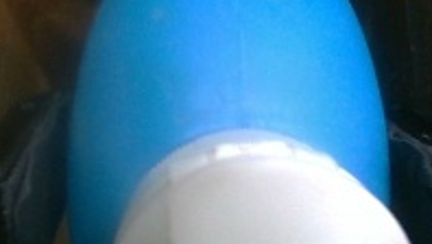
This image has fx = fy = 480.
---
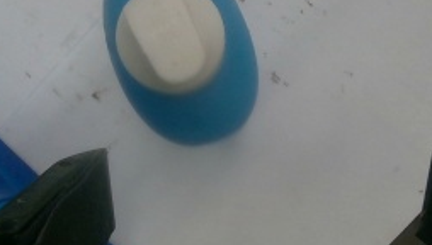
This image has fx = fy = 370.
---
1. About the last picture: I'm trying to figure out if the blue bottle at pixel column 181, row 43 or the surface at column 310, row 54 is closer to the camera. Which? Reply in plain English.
The blue bottle at pixel column 181, row 43, by the look of it.
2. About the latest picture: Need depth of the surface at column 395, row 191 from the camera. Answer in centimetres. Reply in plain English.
The camera is 29.4 cm from the surface at column 395, row 191.
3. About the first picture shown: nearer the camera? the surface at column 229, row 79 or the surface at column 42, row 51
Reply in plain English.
That's the surface at column 229, row 79.
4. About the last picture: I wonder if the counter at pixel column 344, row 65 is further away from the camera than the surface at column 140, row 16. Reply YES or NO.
YES.
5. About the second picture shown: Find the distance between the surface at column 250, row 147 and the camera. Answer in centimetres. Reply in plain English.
Estimated at 29.8 cm.
